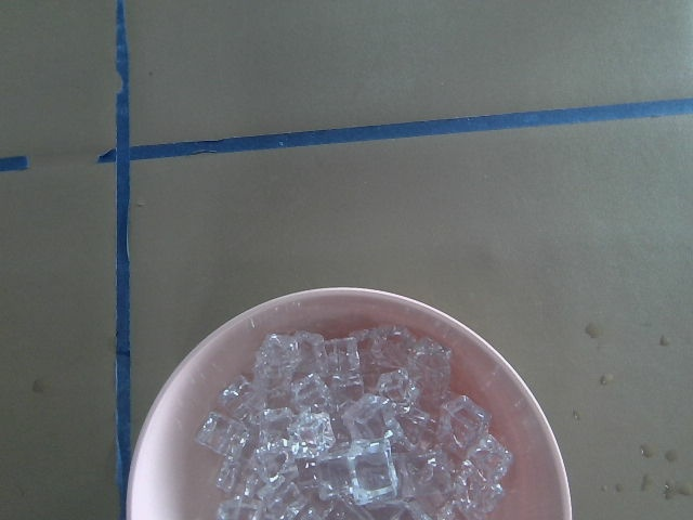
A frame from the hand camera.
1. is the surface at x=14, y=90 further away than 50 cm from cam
No.
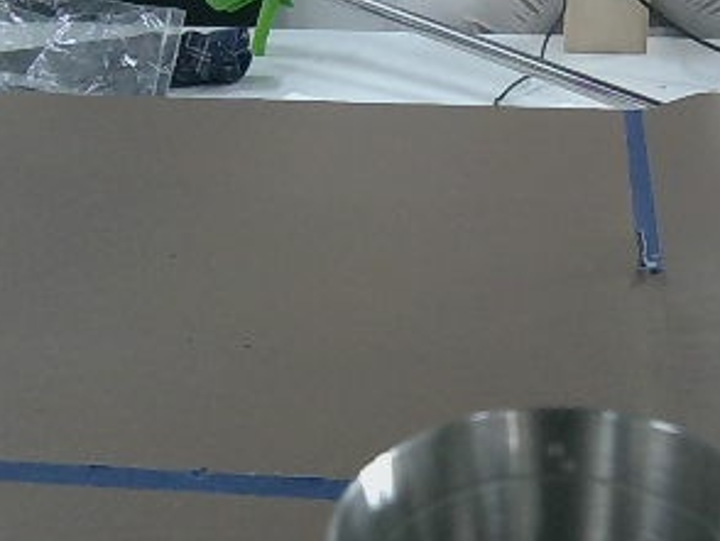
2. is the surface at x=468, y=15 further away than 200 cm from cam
No.
